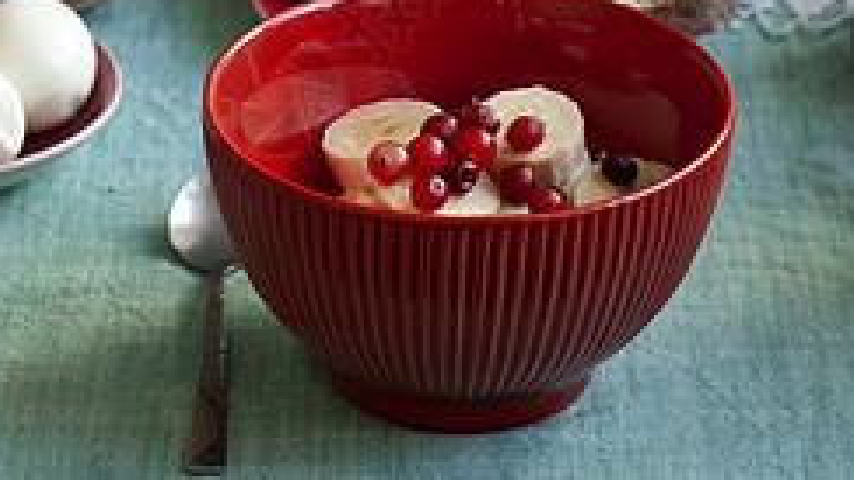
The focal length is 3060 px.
### At what distance from the camera does the red ceramic bowl at x=463, y=275 appear (cm)?
Somewhere near 76 cm.

